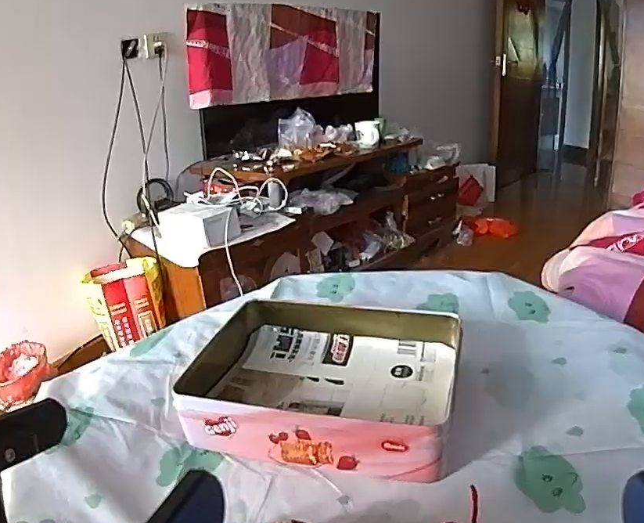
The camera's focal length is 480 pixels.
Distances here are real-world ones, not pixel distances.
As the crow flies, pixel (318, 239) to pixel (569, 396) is 141.1 centimetres.
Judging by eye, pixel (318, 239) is 171.9 centimetres from the camera.
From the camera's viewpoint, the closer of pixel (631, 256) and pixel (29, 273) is pixel (631, 256).
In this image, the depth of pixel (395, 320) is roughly 41.2 centimetres.
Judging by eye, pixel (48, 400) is 15.7 centimetres from the camera.
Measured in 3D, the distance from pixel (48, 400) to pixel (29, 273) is 146.1 centimetres.
